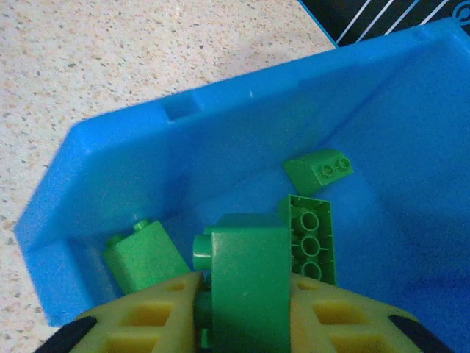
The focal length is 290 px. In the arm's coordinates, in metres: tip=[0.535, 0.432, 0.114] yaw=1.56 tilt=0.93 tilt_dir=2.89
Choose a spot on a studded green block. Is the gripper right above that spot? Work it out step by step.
Studded green block: pixel (246, 258)
Where the gripper would land: (240, 286)
Error right in the image ~ -0.007 m (as if seen from straight overhead; perspective puts the point's pixel right of the landing spot)
Error up in the image ~ 0.004 m
Image right, in the arm's axes = (cos(yaw), sin(yaw)) = (cos(1.56), sin(1.56)) = (0.011, 1.000)
Image up, in the arm's axes = (-sin(yaw), cos(yaw)) = (-1.000, 0.011)
Move = error right * image right + error up * image up = -0.007 * (0.011, 1.000) + 0.004 * (-1.000, 0.011) = (-0.004, -0.007) m
Target = tip + move = (0.535, 0.432) + (-0.004, -0.007) = (0.531, 0.425) m
Distance to move = sqrt((-0.004)**2 + (-0.007)**2) = 0.008 m
Lined up (within 0.02 m)? 0.008 < 0.02, so yes
